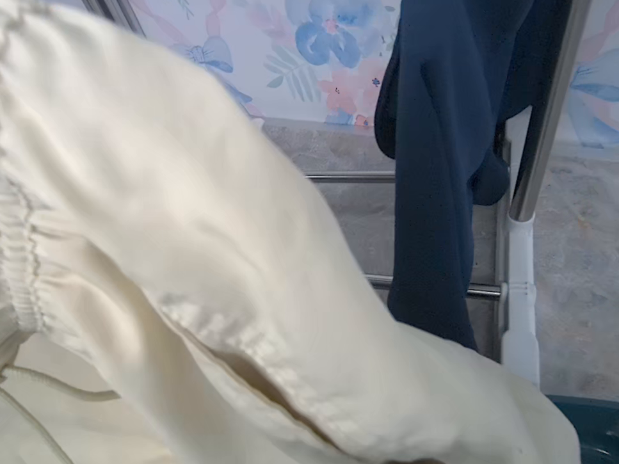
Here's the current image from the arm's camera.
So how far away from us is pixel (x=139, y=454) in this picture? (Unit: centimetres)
Around 30.4 cm.
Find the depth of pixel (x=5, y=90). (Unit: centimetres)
Around 7.4 cm.
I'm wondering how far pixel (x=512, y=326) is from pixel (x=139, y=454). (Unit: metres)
Around 0.355 m.
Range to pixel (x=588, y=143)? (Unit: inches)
Around 23.9 in.
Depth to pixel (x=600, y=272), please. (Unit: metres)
Around 0.490 m.
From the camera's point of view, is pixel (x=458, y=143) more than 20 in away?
No.
